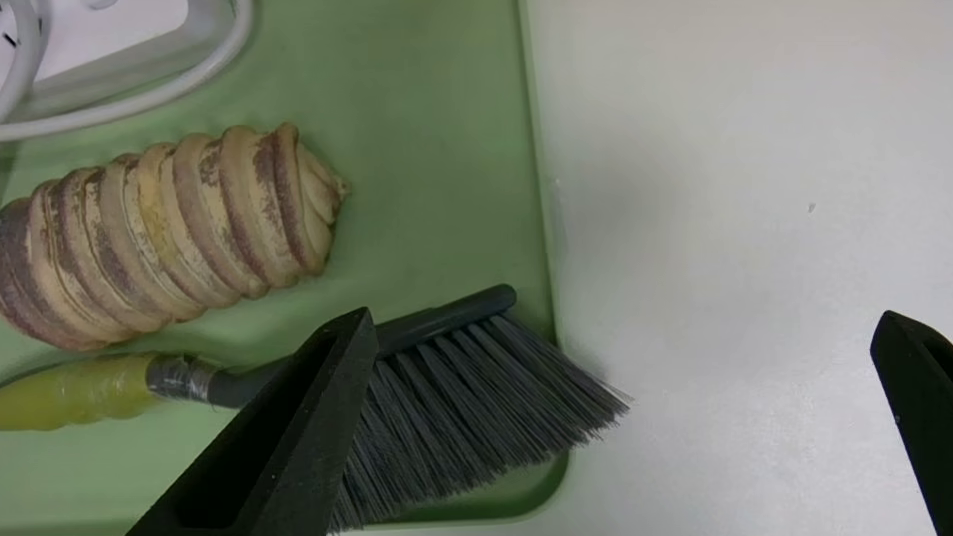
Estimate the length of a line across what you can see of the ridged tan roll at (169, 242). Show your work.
Physical size ≈ 6.5 cm
Endpoints: (141, 154), (194, 317)
Size in the image = √((194 − 141)² + (317 − 154)²) = 171 px
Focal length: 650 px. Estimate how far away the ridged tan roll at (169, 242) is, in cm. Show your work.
Distance = focal length × physical size / size in the image = 650 × 6.5 / 171 = 24.7 cm
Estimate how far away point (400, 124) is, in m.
0.268
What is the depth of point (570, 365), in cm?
24.6
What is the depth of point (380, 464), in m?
0.252
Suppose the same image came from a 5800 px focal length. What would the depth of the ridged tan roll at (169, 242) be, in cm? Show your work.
Distance = focal length × physical size / size in the image = 5800 × 6.5 / 171 = 220.5 cm
